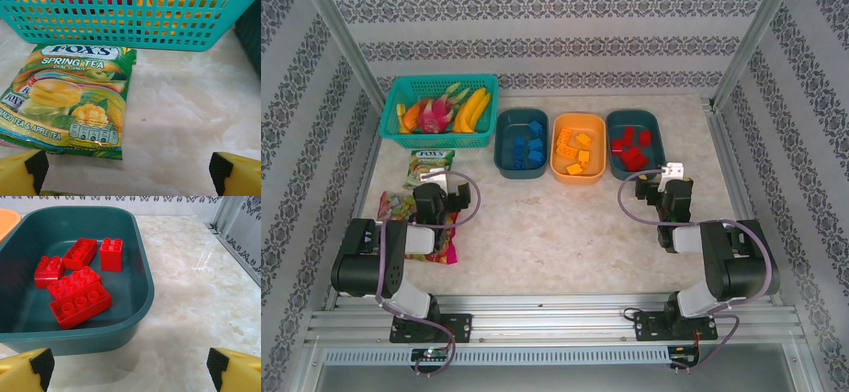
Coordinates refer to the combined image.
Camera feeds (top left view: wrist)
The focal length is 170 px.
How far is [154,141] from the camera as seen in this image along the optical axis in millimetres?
158

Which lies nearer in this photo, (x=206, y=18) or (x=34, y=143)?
(x=34, y=143)

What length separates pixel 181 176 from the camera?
0.138 metres

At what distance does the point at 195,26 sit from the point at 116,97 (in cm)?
12.7

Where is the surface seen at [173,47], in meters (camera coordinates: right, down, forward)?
(0.060, -0.071, 0.232)

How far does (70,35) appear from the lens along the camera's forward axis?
229 mm

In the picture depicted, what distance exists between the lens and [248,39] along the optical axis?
0.227 meters

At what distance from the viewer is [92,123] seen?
14.2 centimetres

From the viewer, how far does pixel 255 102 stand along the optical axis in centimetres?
18.6

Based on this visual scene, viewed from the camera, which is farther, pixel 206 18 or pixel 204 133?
pixel 206 18

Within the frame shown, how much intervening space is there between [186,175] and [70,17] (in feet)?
0.682

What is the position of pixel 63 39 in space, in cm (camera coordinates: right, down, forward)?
(-9.6, -8.3, 23.4)

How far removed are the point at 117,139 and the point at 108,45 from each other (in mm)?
147

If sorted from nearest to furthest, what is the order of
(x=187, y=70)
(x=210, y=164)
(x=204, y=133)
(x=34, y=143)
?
(x=210, y=164), (x=34, y=143), (x=204, y=133), (x=187, y=70)

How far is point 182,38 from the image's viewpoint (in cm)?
21.5

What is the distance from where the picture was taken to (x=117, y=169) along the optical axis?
142 mm

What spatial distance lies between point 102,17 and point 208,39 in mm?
136

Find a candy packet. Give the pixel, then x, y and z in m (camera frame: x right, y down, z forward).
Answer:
(70, 101), at (-0.055, 0.003, 0.152)
